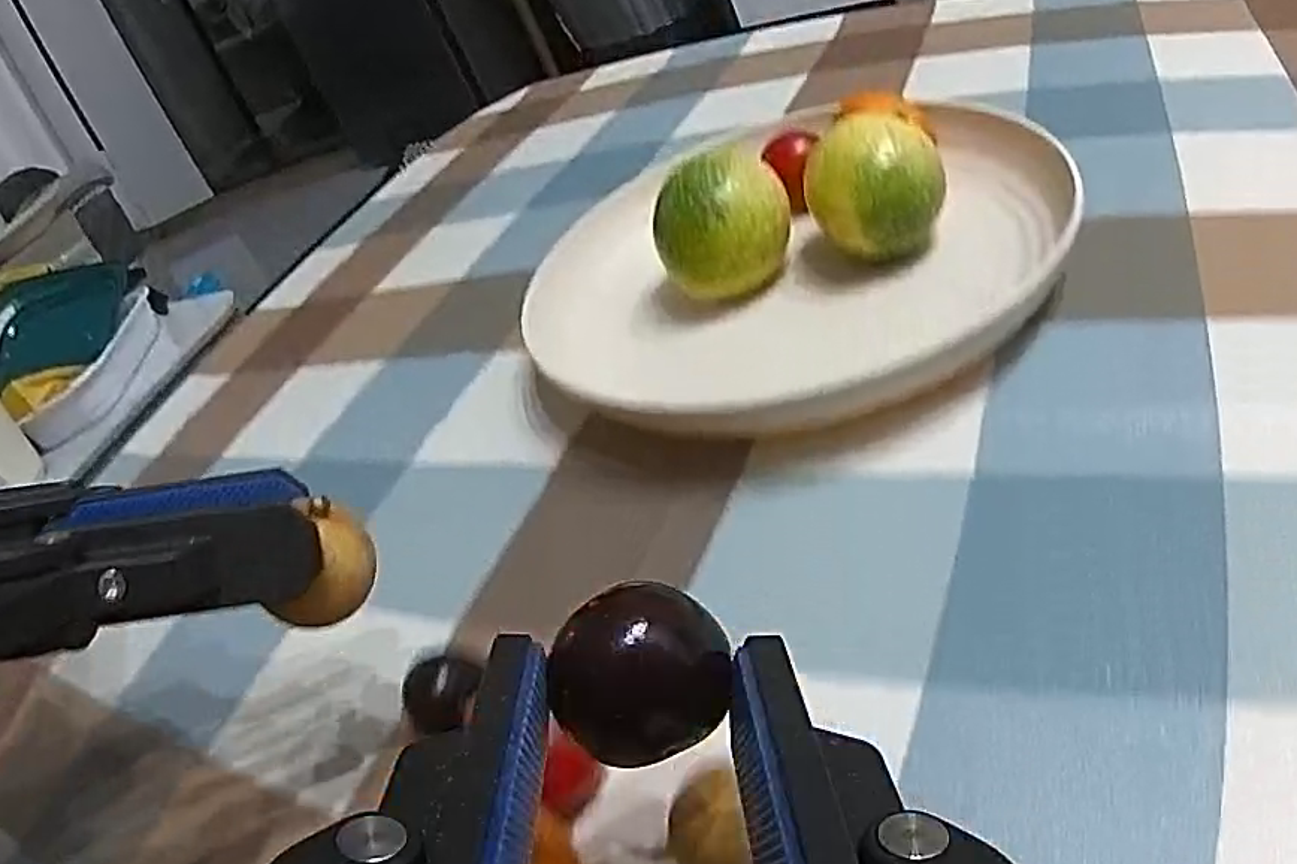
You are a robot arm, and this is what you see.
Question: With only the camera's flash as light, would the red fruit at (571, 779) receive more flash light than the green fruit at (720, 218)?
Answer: yes

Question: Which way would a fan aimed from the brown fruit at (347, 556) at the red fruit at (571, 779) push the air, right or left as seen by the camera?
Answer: right

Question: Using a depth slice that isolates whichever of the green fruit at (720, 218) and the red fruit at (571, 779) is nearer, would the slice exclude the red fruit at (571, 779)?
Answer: no

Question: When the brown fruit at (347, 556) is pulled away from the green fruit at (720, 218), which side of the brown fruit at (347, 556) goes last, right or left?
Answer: right

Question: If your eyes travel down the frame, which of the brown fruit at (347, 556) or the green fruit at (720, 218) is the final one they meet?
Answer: the brown fruit

